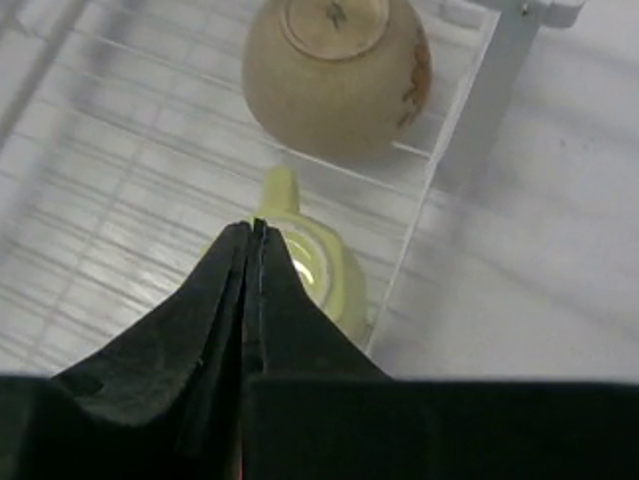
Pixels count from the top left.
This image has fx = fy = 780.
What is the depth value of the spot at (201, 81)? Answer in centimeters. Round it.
about 52 centimeters

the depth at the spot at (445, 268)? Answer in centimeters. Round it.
about 48 centimeters

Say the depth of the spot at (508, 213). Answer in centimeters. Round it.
about 49 centimeters

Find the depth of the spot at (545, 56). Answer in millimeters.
about 521 millimeters

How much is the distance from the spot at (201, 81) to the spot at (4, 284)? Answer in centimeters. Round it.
about 18 centimeters

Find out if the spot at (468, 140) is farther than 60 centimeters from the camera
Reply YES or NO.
NO

